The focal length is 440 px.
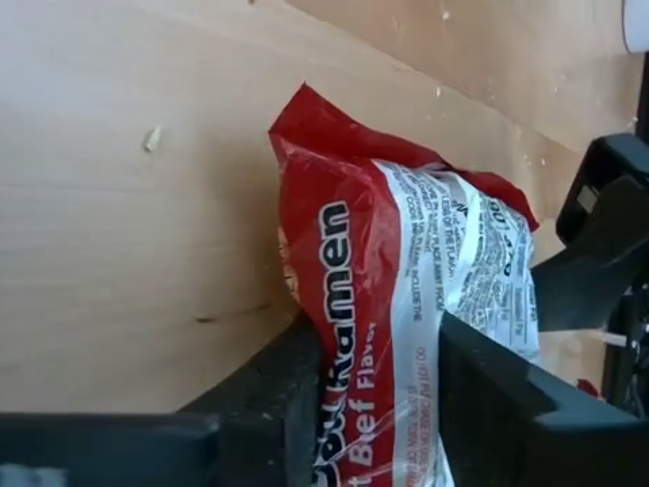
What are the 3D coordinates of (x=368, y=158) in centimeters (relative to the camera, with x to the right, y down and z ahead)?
(0.9, -1.8, 9.3)

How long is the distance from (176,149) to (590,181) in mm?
177

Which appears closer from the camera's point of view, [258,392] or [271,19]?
[258,392]

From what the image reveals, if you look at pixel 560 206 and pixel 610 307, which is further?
pixel 560 206

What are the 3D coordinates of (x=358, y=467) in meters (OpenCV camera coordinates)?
(0.007, 0.045, 0.086)

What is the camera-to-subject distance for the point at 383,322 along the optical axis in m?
0.087

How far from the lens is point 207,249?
0.314 ft

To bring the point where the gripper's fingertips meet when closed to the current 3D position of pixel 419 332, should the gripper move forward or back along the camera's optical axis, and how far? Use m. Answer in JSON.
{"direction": "back", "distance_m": 0.019}

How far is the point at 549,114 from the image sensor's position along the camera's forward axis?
253 millimetres

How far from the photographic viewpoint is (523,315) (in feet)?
0.428

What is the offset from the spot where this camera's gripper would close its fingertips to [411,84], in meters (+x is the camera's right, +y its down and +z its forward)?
(0.017, -0.073, 0.036)

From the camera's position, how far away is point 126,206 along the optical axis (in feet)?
0.269

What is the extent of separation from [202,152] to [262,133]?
0.017 m

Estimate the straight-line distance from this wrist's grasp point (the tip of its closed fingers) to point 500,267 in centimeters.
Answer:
4.1

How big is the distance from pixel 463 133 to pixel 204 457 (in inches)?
6.57

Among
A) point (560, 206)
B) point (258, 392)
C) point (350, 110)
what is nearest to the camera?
point (258, 392)

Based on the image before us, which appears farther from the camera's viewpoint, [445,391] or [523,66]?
[523,66]

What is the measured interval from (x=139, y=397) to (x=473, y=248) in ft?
0.271

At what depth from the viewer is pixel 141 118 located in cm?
8.2

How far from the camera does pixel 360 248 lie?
0.084m

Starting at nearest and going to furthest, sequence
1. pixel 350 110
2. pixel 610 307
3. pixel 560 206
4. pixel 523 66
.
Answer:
pixel 350 110, pixel 610 307, pixel 523 66, pixel 560 206

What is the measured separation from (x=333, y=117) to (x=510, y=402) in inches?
2.57

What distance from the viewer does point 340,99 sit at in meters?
0.121

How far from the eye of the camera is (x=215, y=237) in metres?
0.097

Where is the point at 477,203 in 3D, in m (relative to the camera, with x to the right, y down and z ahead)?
(0.039, -0.010, 0.112)

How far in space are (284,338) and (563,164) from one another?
264mm

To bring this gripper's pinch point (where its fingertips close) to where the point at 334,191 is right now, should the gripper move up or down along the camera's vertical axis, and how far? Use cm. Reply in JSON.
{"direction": "up", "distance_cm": 3.0}
